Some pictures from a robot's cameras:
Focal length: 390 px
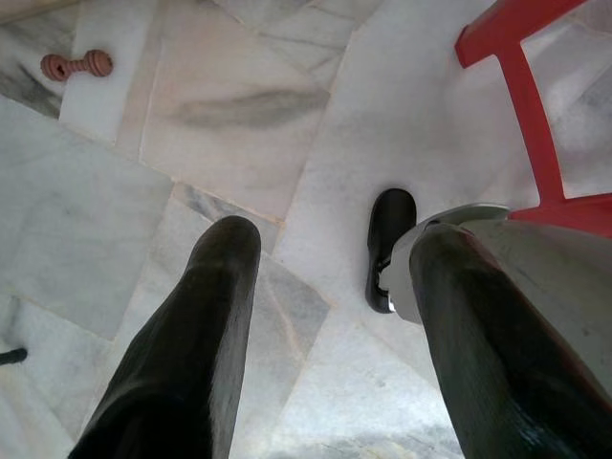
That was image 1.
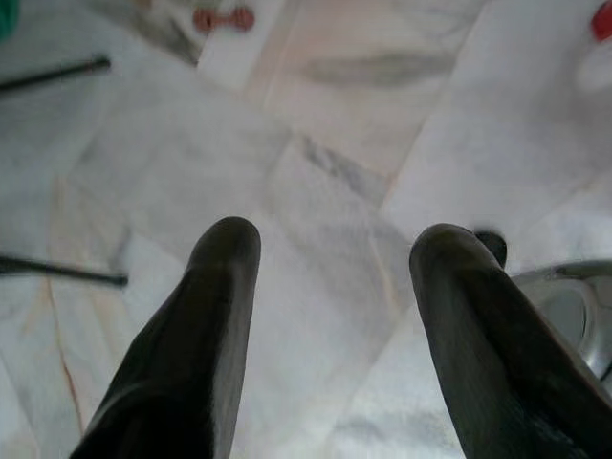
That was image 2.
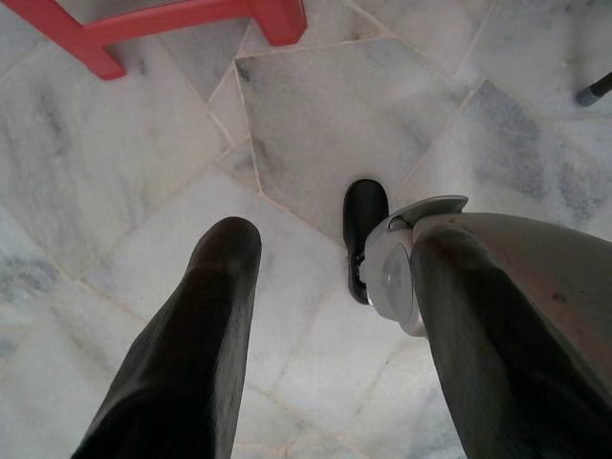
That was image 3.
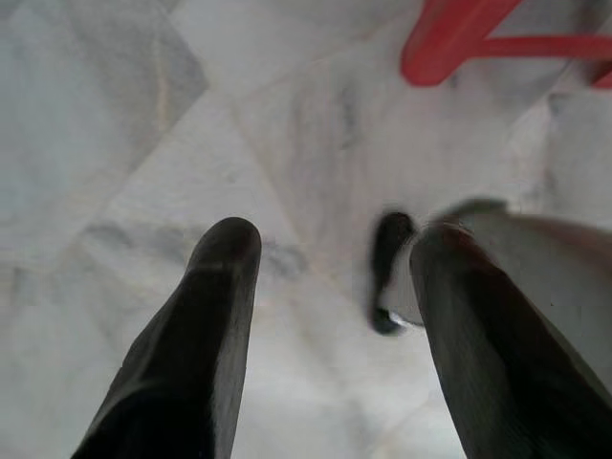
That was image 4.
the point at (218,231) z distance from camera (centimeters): 10
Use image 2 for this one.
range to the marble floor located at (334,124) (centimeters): 68
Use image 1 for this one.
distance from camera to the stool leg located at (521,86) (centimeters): 48
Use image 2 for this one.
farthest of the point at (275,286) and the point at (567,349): point at (275,286)
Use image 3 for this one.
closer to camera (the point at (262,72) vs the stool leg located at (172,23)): stool leg located at (172,23)
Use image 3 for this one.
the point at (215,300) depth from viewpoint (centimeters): 7
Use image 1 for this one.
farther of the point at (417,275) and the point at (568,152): point at (568,152)
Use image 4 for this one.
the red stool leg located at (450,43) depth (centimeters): 47
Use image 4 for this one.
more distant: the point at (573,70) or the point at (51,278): point at (51,278)
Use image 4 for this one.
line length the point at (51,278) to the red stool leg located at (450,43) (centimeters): 75
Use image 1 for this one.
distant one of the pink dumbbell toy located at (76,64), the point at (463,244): pink dumbbell toy located at (76,64)
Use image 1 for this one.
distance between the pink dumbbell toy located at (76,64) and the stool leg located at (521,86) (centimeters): 68
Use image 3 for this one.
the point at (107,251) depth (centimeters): 66
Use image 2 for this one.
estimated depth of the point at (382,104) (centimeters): 66
